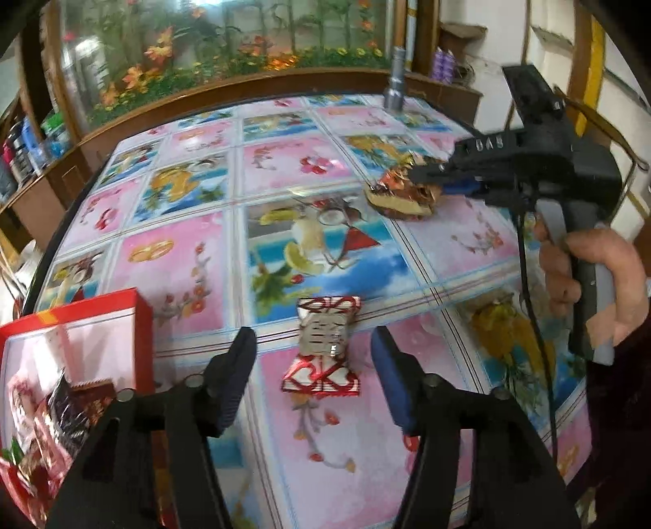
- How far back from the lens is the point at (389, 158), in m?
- The depth is 0.307m.
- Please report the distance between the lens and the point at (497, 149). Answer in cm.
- It's roughly 11.2cm from the lens.
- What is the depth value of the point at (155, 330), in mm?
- I'd estimate 161mm.
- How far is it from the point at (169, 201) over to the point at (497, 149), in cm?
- Just about 32.4cm.
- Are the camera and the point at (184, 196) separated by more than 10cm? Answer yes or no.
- Yes.
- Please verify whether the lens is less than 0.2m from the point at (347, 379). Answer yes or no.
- Yes.
